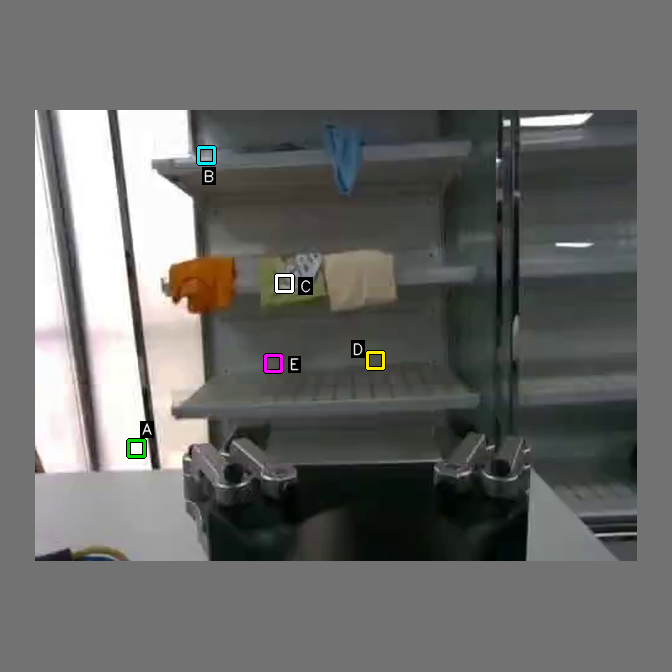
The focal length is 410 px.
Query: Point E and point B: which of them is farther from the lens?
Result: point E
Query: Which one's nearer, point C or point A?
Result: point C
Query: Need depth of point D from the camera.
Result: 154 cm
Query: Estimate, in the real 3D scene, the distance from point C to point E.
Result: 50 cm
